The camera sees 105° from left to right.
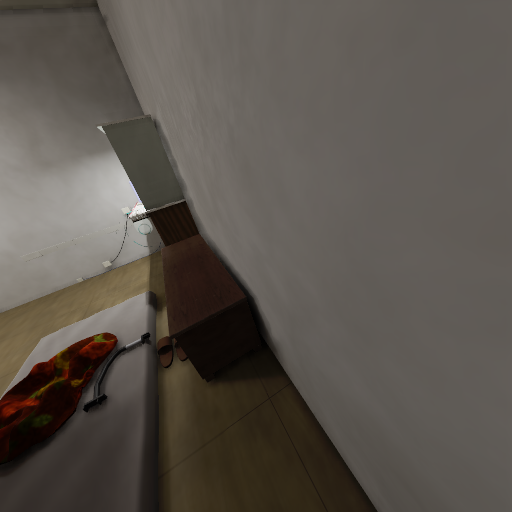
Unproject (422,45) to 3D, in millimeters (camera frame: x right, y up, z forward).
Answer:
(104, 131, 121)

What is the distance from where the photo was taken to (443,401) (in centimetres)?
21.5

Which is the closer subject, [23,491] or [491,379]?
[491,379]

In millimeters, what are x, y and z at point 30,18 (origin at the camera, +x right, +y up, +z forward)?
(-2025, 2132, 1743)

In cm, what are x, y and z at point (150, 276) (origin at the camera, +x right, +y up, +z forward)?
(-123.8, -24.1, 227.8)

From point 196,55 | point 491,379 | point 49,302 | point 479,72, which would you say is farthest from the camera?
point 49,302

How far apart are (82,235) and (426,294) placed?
3293mm

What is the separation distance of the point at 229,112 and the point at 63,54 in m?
2.90

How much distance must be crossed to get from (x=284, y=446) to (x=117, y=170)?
3022 mm

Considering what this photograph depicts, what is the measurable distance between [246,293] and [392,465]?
796 millimetres

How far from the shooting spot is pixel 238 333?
1.01 metres

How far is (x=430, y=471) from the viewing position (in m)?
0.29

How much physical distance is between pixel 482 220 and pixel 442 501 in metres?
0.44

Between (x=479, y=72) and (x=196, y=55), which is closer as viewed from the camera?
(x=479, y=72)

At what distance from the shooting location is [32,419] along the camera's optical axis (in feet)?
2.94

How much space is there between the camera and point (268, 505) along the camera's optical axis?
64.6cm

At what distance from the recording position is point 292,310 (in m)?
0.53

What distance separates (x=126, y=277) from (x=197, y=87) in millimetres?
2515

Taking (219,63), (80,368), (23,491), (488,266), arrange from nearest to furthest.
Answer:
1. (488,266)
2. (219,63)
3. (23,491)
4. (80,368)

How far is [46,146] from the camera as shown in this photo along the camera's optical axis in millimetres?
2059

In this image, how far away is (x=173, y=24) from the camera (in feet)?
1.48

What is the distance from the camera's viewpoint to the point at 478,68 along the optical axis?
106mm

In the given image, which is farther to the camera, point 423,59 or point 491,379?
point 491,379
